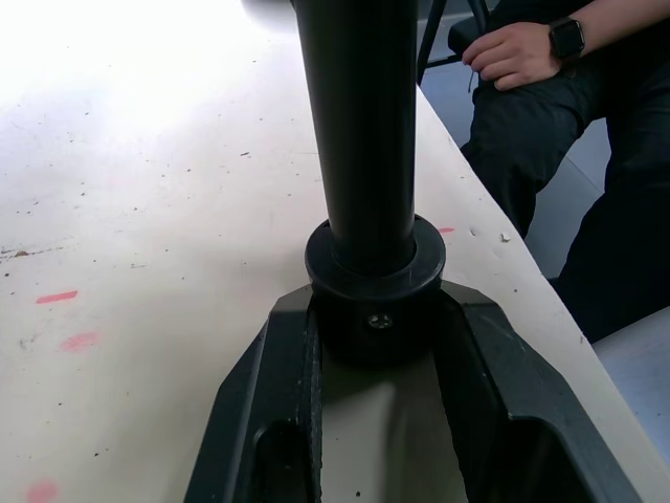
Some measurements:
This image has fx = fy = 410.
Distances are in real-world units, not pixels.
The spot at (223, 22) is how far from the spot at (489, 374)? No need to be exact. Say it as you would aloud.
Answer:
twenty-seven centimetres
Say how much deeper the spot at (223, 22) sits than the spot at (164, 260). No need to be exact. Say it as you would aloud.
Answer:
fourteen centimetres
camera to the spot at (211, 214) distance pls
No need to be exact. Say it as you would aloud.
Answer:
thirteen centimetres
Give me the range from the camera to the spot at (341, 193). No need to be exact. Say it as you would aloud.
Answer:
seven centimetres
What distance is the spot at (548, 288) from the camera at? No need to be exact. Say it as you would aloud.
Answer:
eleven centimetres
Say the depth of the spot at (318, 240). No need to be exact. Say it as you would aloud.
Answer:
nine centimetres
